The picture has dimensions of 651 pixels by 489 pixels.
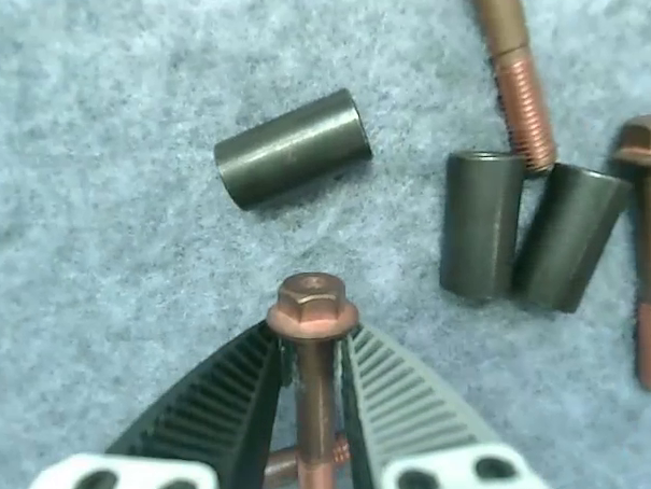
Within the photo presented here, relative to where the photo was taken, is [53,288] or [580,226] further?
[53,288]

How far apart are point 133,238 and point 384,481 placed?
9.2 cm

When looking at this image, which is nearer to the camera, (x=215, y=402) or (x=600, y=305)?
(x=215, y=402)

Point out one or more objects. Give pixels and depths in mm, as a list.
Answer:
- bolt [311,311]: 106 mm
- lone sleeve [293,148]: 110 mm

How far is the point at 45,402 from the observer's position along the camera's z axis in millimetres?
144

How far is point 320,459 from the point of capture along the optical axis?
0.121m

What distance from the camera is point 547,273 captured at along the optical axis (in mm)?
117

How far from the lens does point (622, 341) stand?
135 millimetres

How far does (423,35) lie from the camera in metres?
0.118

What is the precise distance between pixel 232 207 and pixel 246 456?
65 mm

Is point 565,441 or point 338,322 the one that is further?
point 565,441

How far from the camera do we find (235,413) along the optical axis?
9.1cm

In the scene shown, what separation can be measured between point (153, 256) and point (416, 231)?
7.2 cm

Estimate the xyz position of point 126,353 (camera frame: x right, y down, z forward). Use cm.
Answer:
(-5.7, 3.1, 14.0)

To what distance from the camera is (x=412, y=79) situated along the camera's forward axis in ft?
0.395

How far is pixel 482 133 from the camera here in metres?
0.123

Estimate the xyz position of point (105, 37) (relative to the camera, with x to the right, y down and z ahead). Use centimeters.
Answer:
(-5.4, -5.1, 12.0)
